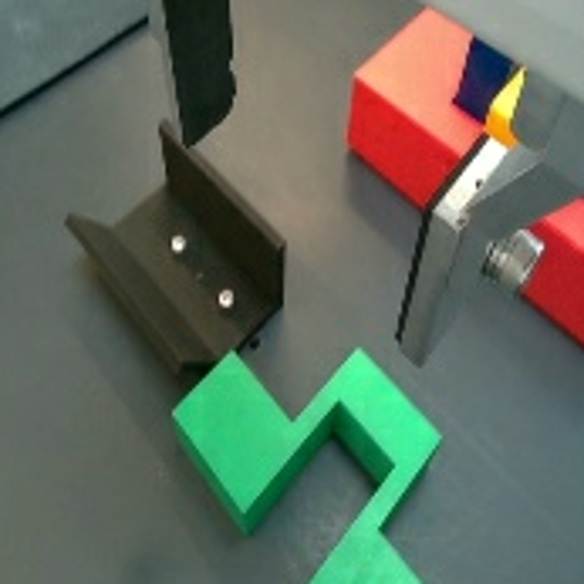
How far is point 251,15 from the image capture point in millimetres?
512

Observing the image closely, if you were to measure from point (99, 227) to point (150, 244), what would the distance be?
0.035 m

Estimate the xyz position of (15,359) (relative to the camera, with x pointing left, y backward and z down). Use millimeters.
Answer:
(180, -334, 33)

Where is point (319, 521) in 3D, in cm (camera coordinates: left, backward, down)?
(-1.5, -29.3, 9.7)

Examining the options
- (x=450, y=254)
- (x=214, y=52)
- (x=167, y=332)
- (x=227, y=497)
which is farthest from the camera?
(x=167, y=332)

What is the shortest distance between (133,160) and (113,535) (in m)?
0.226

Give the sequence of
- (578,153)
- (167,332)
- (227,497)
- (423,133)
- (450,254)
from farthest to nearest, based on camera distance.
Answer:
(423,133) > (167,332) > (227,497) > (450,254) > (578,153)

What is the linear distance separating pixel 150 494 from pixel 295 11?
0.375 meters

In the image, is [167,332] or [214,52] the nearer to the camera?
[214,52]

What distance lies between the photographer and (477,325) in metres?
0.357

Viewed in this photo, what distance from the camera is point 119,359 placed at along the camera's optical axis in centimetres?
33.6

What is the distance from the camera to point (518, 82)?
1.124ft

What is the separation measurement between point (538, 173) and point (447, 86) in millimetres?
306

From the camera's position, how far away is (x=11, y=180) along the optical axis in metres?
0.405

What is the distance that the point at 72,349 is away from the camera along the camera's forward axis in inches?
13.33

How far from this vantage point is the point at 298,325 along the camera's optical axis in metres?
0.352

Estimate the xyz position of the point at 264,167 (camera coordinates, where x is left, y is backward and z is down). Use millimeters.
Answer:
(22, -420, -74)

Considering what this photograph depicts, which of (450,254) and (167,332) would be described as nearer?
(450,254)

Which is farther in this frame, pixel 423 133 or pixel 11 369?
pixel 423 133

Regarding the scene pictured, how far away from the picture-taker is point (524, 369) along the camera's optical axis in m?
0.342

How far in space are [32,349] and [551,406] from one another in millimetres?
333

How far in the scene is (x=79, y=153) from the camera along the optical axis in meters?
0.421

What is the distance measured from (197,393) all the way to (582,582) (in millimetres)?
223
